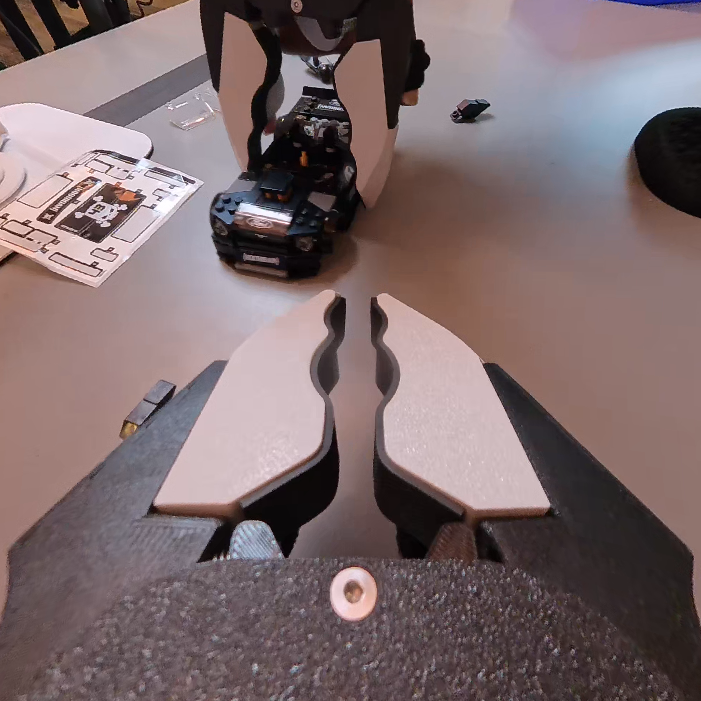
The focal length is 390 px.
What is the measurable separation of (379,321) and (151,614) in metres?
0.09

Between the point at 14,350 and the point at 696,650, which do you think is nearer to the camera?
the point at 696,650

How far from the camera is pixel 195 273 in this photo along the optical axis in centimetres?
22.9

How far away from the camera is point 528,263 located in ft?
0.75

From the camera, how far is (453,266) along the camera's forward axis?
0.23 meters

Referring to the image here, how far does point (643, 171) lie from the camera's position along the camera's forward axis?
26.7 cm

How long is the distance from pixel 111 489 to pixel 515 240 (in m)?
0.24

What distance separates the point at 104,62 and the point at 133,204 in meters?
0.27

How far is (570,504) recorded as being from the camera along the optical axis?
6.5 cm

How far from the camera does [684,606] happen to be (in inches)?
2.10

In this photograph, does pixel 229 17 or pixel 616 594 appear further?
pixel 229 17

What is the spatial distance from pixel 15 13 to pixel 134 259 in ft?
6.38

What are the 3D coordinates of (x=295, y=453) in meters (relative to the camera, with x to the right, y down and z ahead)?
(-0.010, 0.019, 0.073)

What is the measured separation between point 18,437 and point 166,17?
54.1cm

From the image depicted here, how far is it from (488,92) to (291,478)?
40.7 centimetres

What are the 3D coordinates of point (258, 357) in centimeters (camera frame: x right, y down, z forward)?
(-2.2, 0.1, 9.6)

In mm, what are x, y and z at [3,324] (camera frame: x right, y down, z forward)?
(-184, -15, 212)

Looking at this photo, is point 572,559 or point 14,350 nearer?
point 572,559

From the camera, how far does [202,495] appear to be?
2.62 inches

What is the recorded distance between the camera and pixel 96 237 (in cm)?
24.3

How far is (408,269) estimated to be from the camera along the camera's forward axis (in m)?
0.23
